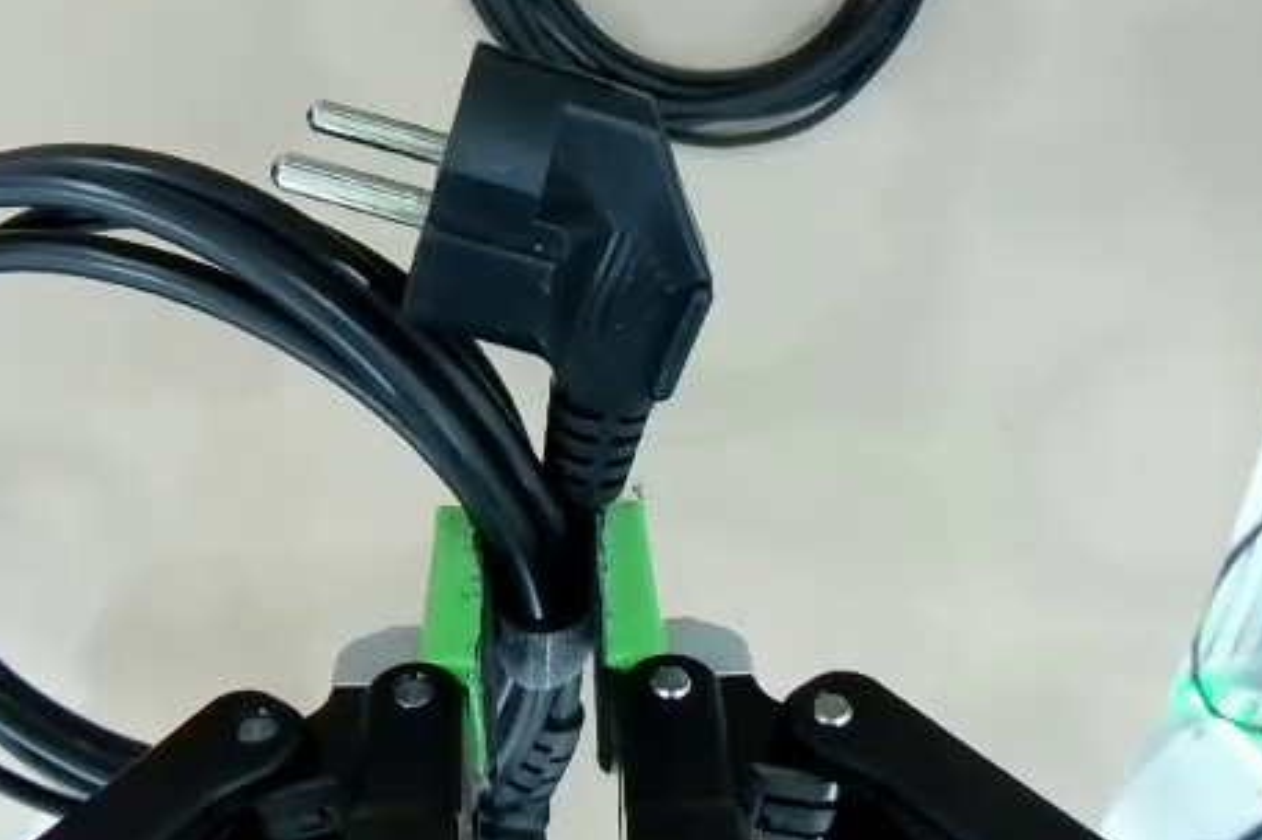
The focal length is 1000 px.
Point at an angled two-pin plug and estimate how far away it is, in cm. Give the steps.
Position in the image: (559, 250)
Endpoints: (436, 327), (658, 123)
Span in pixels = √((658 - 436)² + (327 - 123)²) = 301 px
Physical span ≈ 3.5 cm
Depth = focal length · physical span / span in pixels = 1000 · 3.5 / 301 = 11.6 cm
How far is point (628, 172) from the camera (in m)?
0.106
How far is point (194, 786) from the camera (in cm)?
8.6
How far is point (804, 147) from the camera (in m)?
0.311
